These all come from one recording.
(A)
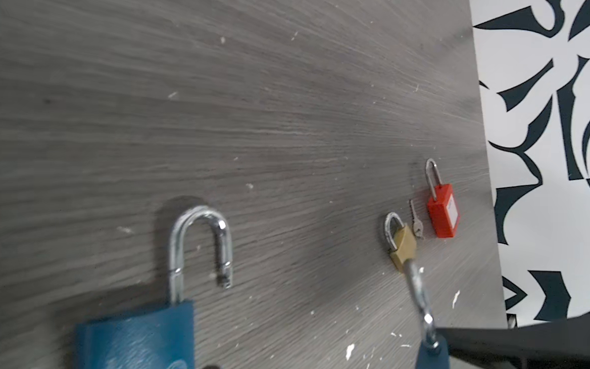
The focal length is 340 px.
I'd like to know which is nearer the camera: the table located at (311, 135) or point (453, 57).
table located at (311, 135)
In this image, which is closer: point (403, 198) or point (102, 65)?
point (102, 65)
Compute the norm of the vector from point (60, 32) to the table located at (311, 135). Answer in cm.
13.2
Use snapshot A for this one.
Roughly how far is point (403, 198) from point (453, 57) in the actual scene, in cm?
30.3
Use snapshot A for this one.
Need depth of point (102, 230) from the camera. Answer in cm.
13.7
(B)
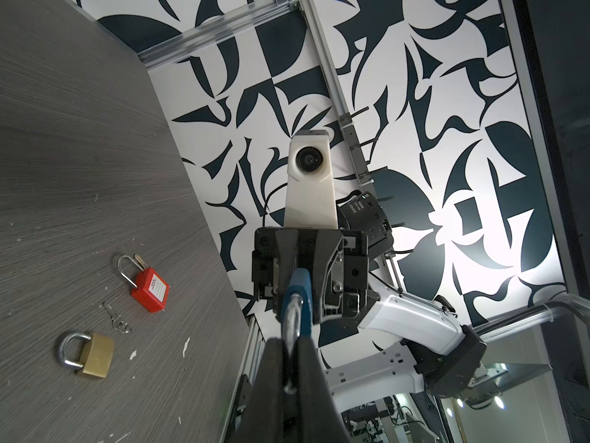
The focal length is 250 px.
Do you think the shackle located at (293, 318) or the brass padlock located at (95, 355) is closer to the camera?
shackle
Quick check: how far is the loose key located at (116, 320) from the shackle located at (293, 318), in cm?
29.5
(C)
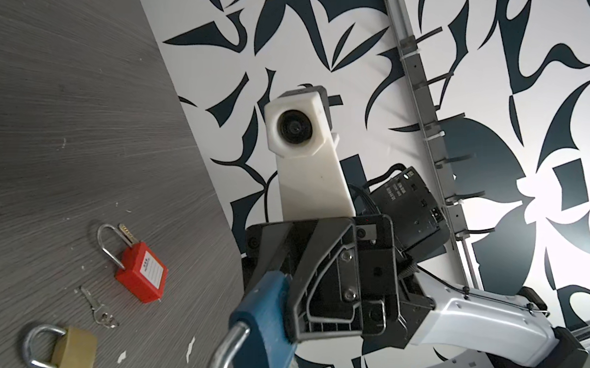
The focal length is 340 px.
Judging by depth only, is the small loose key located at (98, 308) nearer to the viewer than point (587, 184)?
Yes.
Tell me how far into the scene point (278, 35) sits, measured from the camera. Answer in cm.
68.8
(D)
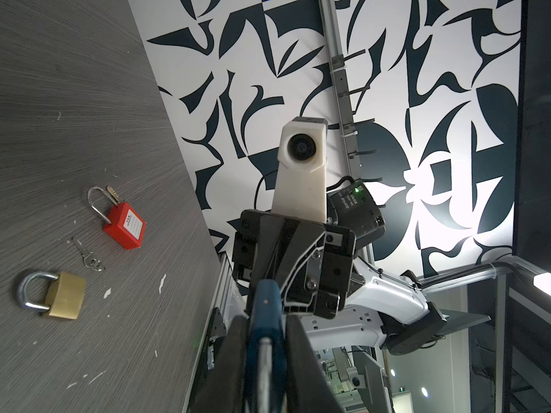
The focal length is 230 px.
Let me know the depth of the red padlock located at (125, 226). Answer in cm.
27.6
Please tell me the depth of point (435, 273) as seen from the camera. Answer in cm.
81.8
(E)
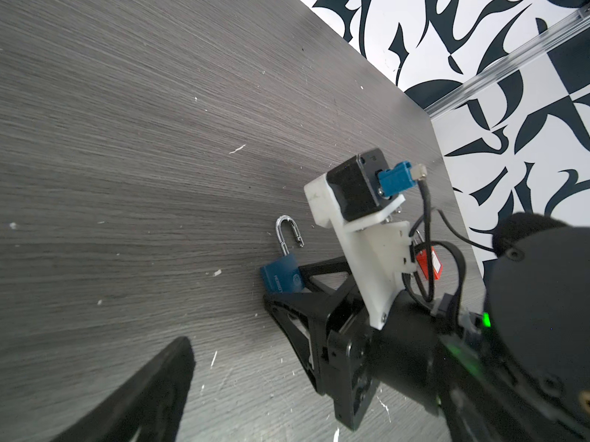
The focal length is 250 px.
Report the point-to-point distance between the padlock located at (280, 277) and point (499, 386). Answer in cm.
17.2
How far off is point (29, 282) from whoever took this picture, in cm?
14.3
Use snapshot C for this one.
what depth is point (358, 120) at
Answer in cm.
69.5
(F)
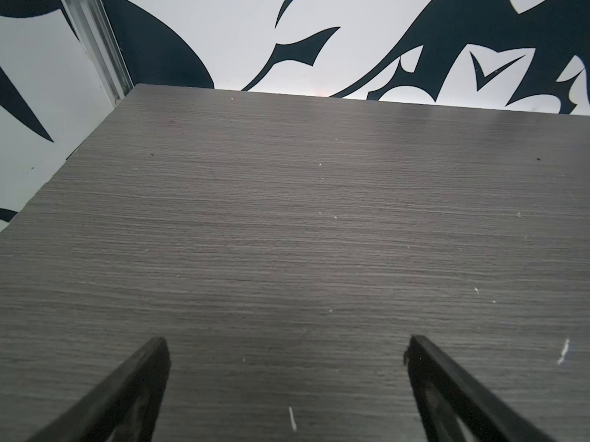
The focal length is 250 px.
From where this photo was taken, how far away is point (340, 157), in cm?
29.3
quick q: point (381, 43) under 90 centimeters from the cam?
Yes.
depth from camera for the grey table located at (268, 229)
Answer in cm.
22.0
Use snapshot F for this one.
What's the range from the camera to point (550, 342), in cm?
18.0
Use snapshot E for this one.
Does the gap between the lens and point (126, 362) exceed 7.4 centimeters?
Yes.
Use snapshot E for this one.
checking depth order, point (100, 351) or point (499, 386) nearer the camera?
point (499, 386)
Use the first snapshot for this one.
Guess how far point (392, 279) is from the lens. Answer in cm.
28.6
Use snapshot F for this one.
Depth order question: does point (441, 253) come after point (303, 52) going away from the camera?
No.
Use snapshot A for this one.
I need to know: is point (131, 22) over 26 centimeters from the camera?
No.
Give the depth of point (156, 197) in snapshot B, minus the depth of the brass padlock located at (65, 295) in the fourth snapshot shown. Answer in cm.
25.8
